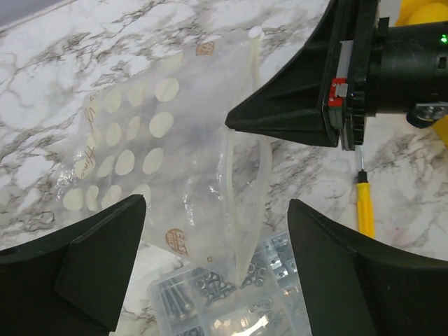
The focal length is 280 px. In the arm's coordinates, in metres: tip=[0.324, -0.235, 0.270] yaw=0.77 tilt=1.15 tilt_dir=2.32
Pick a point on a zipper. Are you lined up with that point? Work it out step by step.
Zipper: at (228, 175)
Going straight down, the gripper lands at: (214, 218)
Error right in the image ≈ 0.010 m
Error up in the image ≈ 0.032 m
Image right, in the arm's axes = (cos(yaw), sin(yaw)) = (cos(0.77), sin(0.77)) = (0.718, 0.696)
Image up, in the arm's axes = (-sin(yaw), cos(yaw)) = (-0.696, 0.718)
Move = error right · image right + error up · image up = 0.010 · (0.718, 0.696) + 0.032 · (-0.696, 0.718) = (-0.015, 0.030) m
Goal = tip + move = (0.324, -0.235) + (-0.015, 0.030) = (0.309, -0.205) m
Length of the move = √((-0.015)² + 0.030²) = 0.034 m
Lined up (within 0.02 m)? 0.034 ≥ 0.02, so no
